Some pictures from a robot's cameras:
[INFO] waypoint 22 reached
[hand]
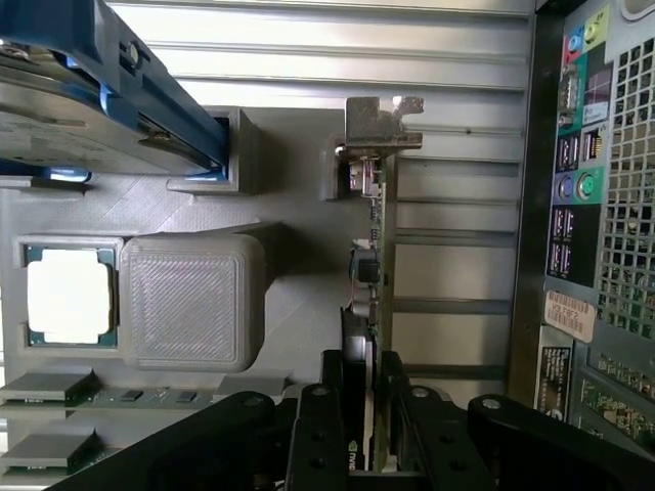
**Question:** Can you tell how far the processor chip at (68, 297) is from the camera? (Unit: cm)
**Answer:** 20.7 cm

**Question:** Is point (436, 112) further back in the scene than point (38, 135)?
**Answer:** yes

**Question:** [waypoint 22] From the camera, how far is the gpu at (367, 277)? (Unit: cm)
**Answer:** 15.0 cm

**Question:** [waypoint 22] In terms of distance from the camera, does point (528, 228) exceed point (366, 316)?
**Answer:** yes

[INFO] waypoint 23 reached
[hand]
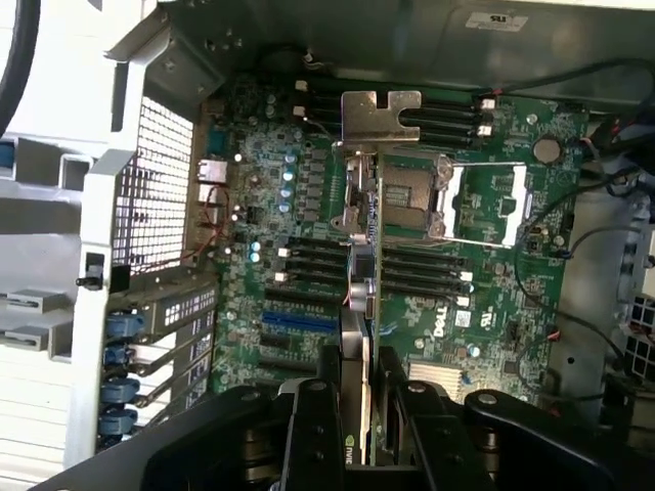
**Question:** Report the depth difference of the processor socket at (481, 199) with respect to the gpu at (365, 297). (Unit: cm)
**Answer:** 17.3 cm

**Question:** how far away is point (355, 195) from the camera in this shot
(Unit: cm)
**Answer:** 33.3 cm

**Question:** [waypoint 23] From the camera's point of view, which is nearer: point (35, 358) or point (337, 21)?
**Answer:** point (337, 21)

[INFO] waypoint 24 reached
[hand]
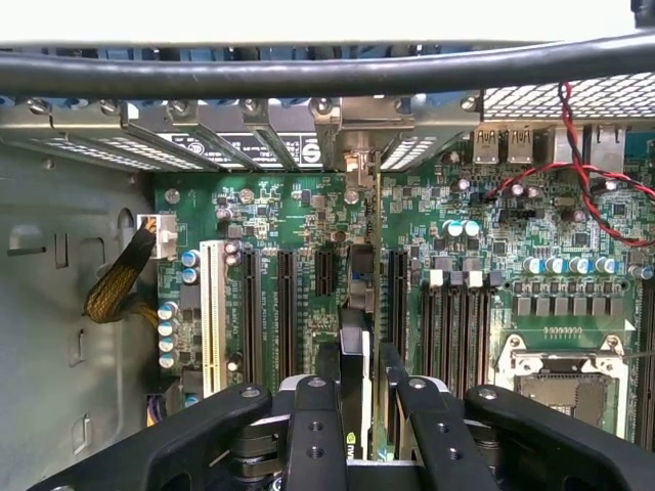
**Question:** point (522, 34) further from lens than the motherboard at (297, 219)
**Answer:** no

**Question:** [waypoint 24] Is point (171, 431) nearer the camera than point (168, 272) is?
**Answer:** yes

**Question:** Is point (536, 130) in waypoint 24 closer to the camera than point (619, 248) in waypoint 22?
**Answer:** no

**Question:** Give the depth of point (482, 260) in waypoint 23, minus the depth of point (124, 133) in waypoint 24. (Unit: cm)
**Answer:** 20.6 cm

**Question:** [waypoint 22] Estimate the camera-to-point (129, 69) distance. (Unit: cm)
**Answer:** 9.3 cm

